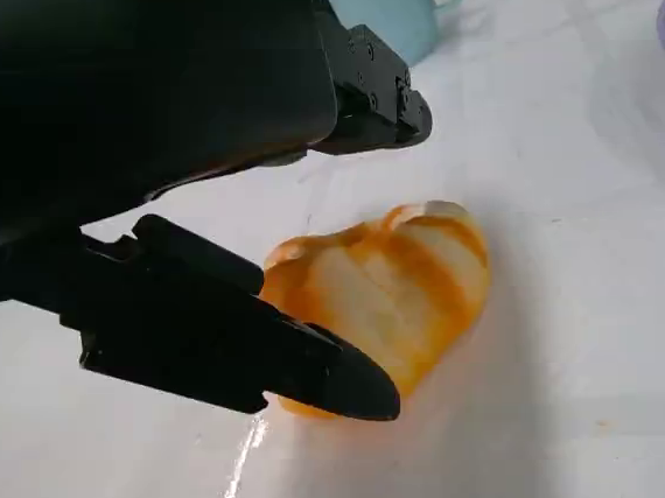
Range to the spot at (624, 348)? [inches] Roughly is fine.
6in.
Range to the spot at (522, 353)? [inches] Roughly is fine.
7in.
Range to the spot at (434, 190)? [inches] Roughly is fine.
10in.
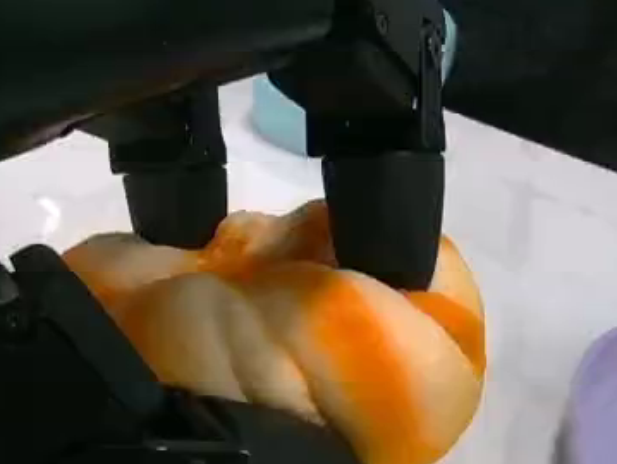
Range to the tabletop seen at (559, 251)? [inches] Roughly is fine.
14in.
Range to the spot at (559, 360)? [inches] Roughly is fine.
11in.
Range to the spot at (107, 189)? [inches] Roughly is fine.
12in.
